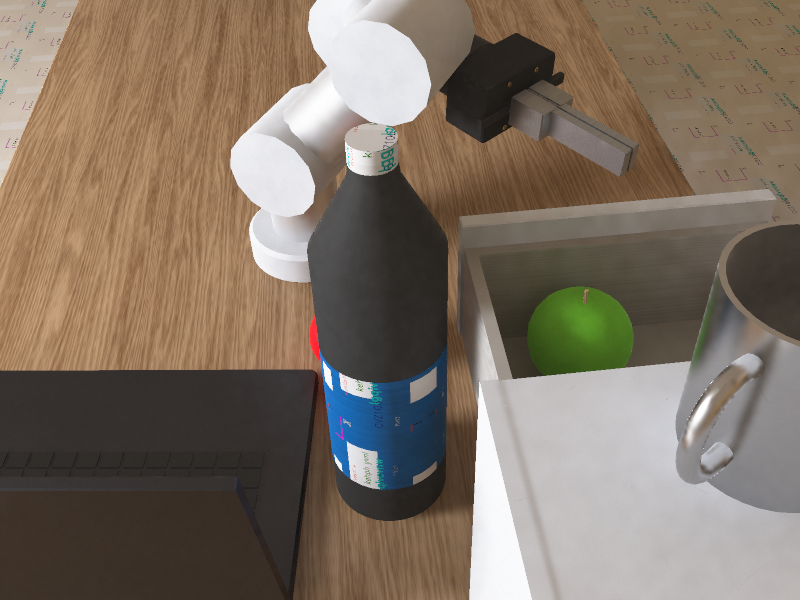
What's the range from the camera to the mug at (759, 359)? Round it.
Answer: It's 35cm away.
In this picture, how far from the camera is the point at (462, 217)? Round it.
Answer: 58cm or so.
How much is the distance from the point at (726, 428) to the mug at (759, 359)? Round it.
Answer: About 5cm apart.
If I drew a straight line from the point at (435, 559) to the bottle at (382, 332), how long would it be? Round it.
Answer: Estimated: 21cm.
